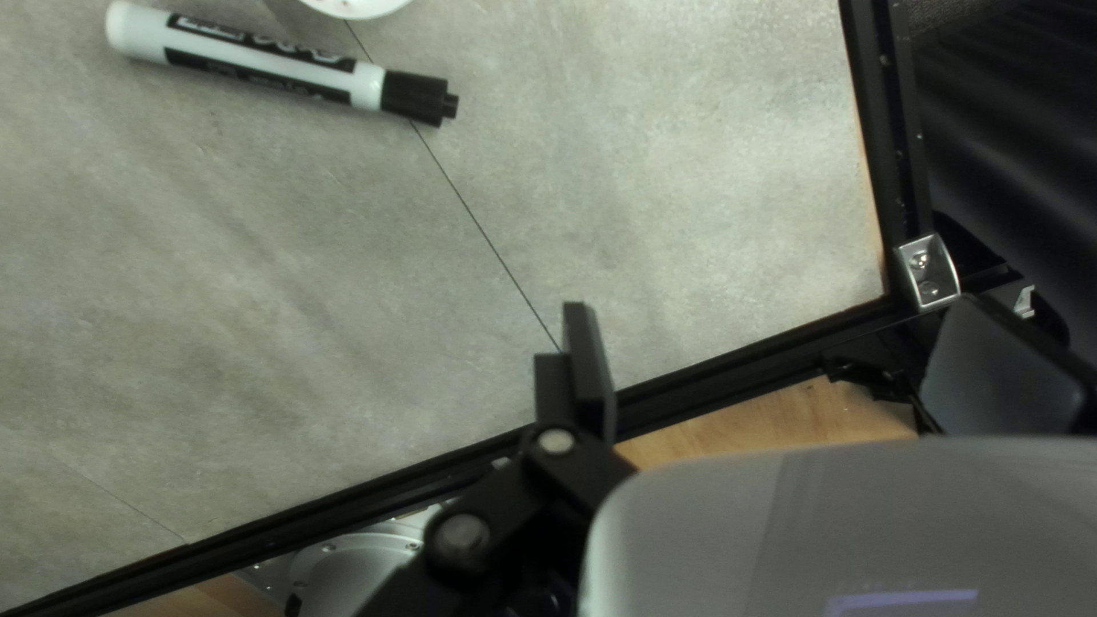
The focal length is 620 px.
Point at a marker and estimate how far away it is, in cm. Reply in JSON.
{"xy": [154, 35], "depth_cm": 19.9}
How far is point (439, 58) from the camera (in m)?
0.227
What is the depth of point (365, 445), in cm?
34.5
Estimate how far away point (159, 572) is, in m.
0.396
